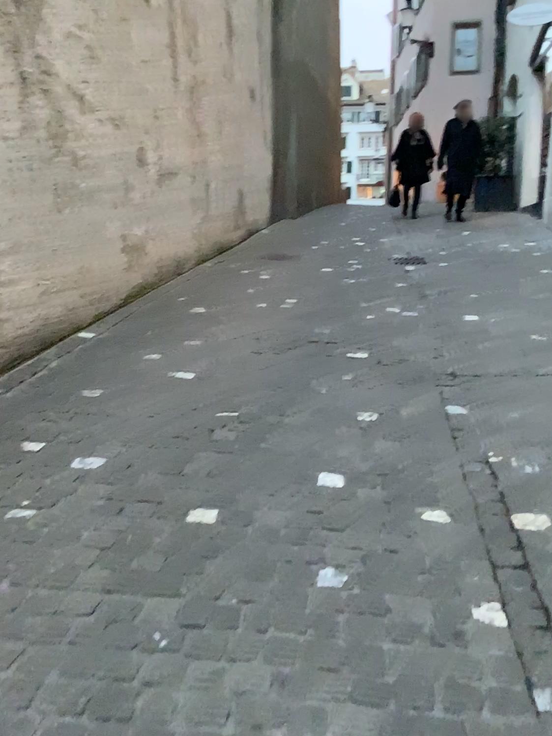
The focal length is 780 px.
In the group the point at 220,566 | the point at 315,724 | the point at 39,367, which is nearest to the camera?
the point at 315,724

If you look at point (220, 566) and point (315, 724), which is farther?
point (220, 566)

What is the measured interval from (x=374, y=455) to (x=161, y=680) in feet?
4.71

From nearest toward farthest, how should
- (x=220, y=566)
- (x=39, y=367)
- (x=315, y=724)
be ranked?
(x=315, y=724)
(x=220, y=566)
(x=39, y=367)

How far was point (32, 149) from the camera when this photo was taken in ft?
12.7

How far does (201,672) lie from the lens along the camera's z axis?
5.87 feet

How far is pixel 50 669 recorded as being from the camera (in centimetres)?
179

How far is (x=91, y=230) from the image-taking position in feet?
15.2

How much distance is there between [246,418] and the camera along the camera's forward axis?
11.0 ft

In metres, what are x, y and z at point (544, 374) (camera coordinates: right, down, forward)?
(1.36, 0.03, 3.97)

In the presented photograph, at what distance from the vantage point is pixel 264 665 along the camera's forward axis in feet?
5.96

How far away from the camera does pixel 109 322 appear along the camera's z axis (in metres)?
4.83

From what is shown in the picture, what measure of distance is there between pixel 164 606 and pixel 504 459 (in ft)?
4.99

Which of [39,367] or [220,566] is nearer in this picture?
[220,566]

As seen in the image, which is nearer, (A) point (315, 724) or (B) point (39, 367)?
(A) point (315, 724)

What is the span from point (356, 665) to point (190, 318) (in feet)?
11.0

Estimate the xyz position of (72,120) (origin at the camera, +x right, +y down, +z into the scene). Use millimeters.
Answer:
(-1139, -1389, 4305)

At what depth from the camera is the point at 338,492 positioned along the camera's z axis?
2.69m

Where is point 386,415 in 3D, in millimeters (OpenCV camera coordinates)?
(481, 204, 3425)

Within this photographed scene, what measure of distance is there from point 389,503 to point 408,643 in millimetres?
752

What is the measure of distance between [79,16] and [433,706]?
161 inches

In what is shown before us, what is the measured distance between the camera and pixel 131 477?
2763 mm

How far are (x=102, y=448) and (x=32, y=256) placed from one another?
1405mm
